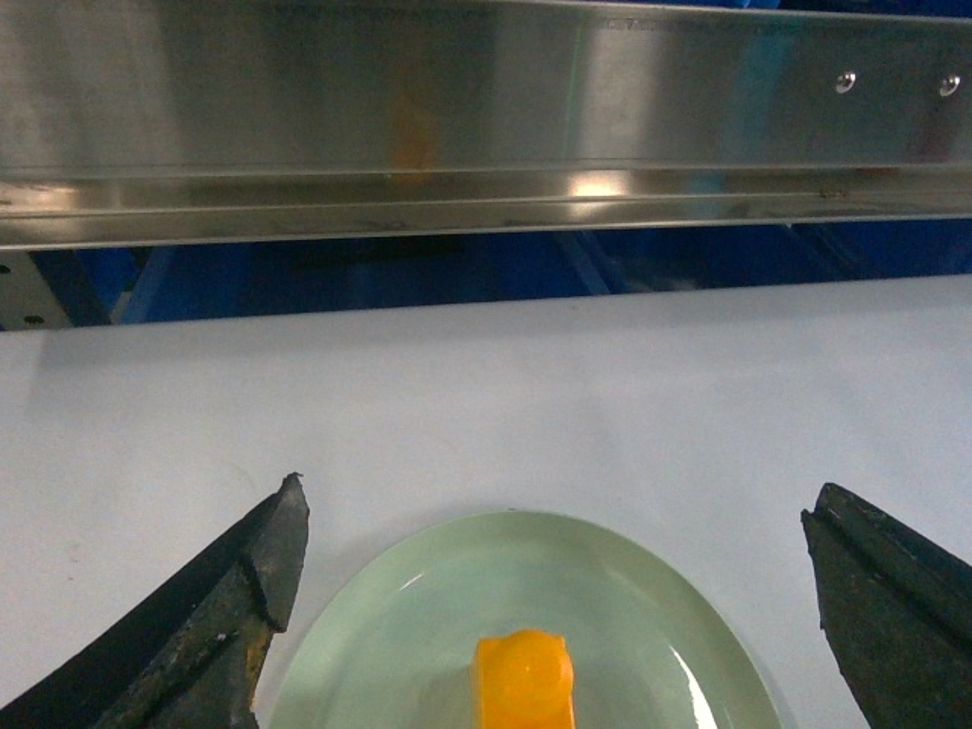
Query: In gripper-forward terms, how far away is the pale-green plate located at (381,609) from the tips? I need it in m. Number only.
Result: 0.089
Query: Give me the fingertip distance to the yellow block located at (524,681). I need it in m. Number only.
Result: 0.113
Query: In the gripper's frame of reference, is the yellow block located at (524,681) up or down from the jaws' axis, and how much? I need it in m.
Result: down 0.106
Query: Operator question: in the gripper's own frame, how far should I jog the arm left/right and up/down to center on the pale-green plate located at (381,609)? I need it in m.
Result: left 0.054; down 0.134
